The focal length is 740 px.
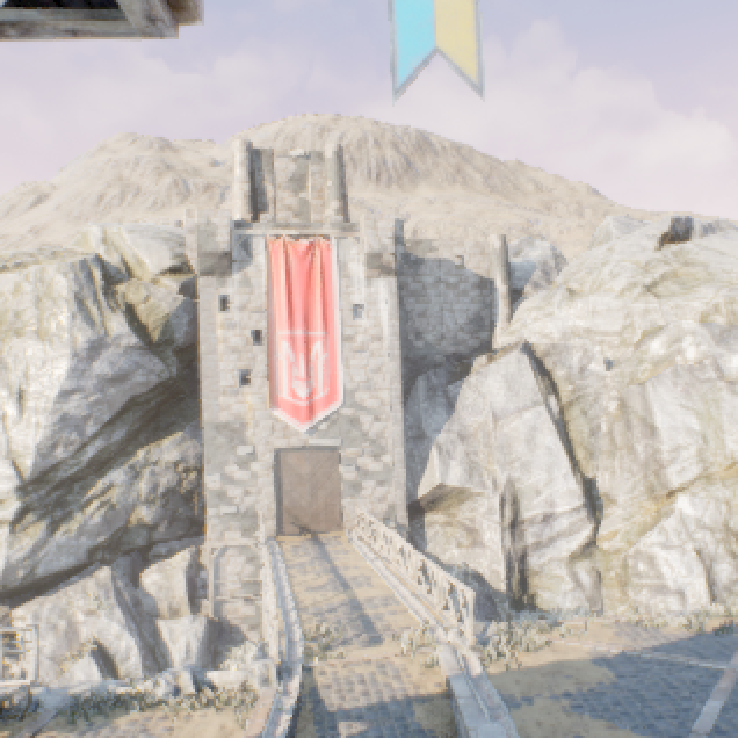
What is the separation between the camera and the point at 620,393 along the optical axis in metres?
33.8

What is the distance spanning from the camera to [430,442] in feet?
118

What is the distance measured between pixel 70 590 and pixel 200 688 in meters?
19.6

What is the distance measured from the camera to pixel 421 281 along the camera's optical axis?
1524 inches

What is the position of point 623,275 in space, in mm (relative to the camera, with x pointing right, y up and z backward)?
(12988, 4732, -36723)

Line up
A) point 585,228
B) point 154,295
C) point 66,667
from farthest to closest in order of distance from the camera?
point 585,228, point 154,295, point 66,667

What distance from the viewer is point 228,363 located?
111 feet

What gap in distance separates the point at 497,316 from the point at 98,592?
22.8 meters

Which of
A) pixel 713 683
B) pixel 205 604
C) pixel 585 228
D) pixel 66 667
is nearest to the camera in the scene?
pixel 713 683

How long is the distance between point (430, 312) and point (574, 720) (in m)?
27.9

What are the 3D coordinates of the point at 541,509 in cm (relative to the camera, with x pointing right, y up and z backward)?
(799, -642, -3308)

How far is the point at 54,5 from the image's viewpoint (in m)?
2.97

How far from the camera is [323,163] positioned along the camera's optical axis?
4066 cm

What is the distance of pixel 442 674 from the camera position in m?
15.3

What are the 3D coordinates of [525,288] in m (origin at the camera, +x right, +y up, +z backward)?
(8.59, 4.28, -39.52)

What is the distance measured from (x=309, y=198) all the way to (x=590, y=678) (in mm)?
31231

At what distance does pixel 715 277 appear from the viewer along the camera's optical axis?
35.5 meters

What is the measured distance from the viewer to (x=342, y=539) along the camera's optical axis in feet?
105

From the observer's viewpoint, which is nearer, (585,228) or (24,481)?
(24,481)

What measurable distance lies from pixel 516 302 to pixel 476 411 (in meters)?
6.97

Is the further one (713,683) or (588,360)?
(588,360)

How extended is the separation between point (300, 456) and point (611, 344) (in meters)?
16.0
